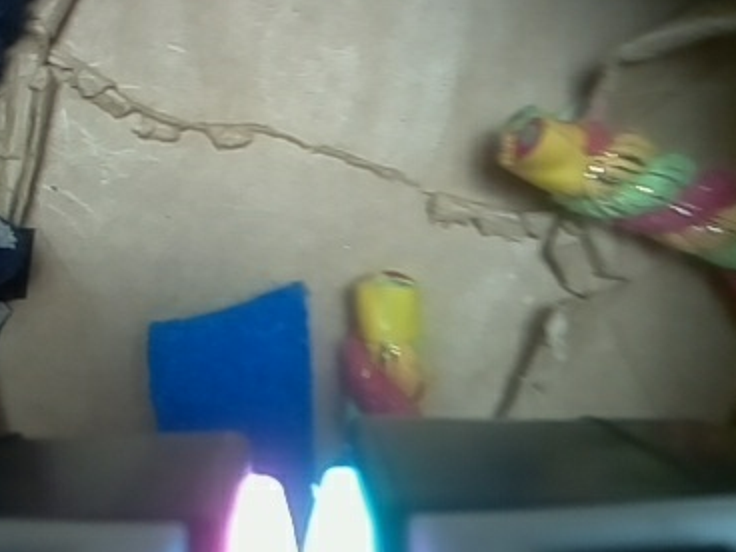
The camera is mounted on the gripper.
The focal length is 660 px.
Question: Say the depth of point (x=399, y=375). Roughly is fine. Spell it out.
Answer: thirteen centimetres

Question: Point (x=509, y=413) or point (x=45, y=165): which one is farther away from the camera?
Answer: point (x=509, y=413)

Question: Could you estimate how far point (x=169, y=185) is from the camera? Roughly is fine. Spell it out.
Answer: twelve centimetres

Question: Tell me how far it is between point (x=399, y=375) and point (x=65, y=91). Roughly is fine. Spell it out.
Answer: eight centimetres

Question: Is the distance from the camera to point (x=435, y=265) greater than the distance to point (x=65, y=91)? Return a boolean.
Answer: true

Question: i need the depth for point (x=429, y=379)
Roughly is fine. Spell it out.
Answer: fourteen centimetres

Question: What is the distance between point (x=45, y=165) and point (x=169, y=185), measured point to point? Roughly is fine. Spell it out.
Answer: two centimetres

